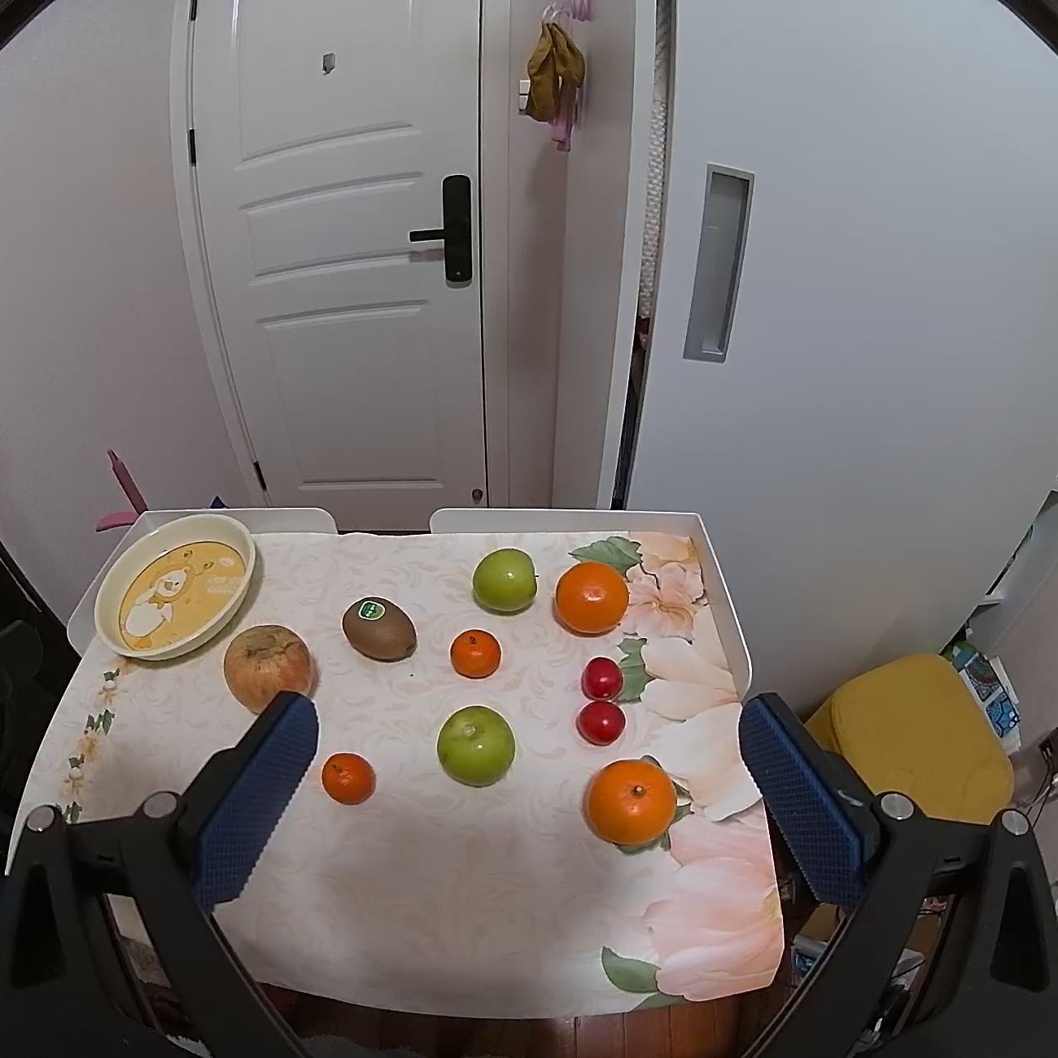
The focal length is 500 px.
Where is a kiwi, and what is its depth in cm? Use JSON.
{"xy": [378, 629], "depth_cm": 37.8}
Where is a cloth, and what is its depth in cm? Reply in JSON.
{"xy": [403, 895], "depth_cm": 25.7}
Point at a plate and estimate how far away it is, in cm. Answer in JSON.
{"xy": [177, 588], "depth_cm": 43.5}
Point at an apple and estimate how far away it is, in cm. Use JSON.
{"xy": [269, 665], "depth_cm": 31.7}
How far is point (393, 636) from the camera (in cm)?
38.0
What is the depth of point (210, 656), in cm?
38.5
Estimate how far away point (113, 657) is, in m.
0.367
